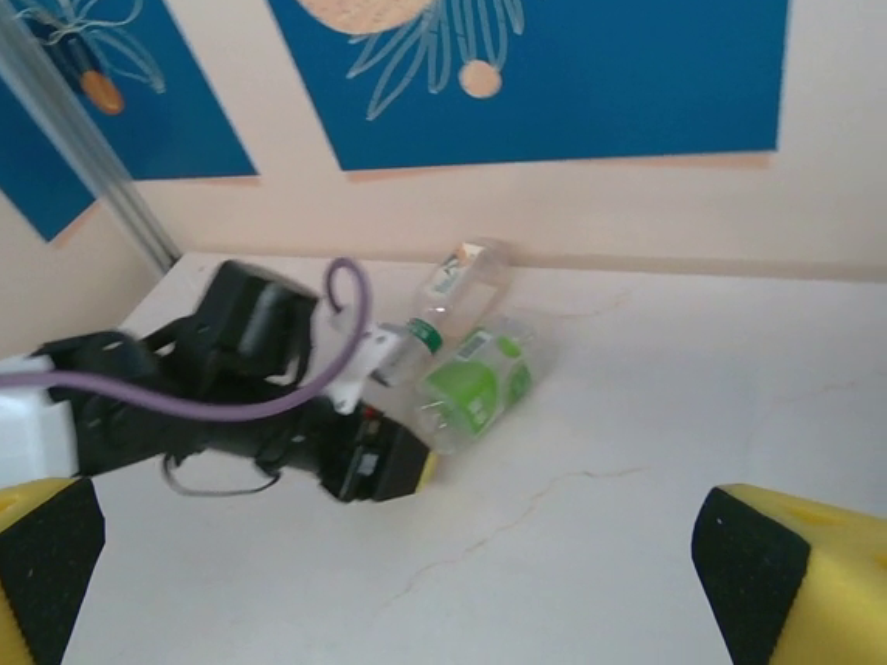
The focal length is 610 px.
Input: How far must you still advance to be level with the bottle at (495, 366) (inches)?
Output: 13.9 inches.
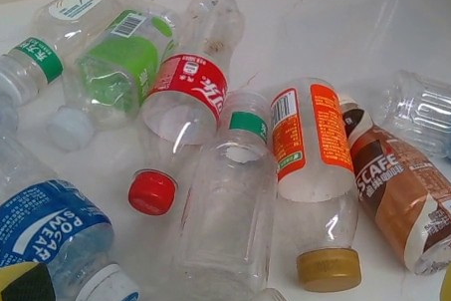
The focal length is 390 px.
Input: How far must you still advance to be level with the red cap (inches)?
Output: 5.8 inches.
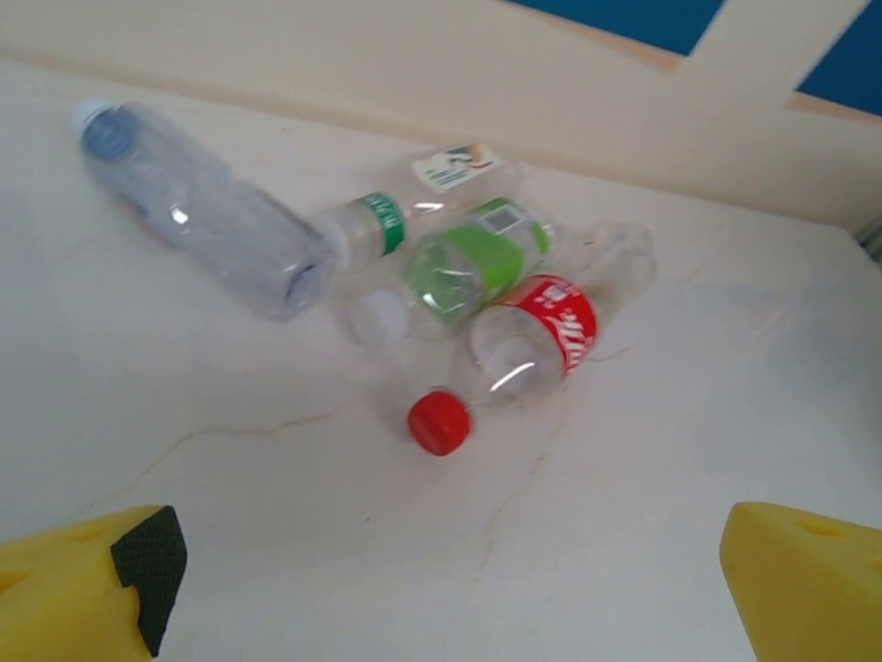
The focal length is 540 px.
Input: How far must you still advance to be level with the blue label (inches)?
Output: 10.4 inches.
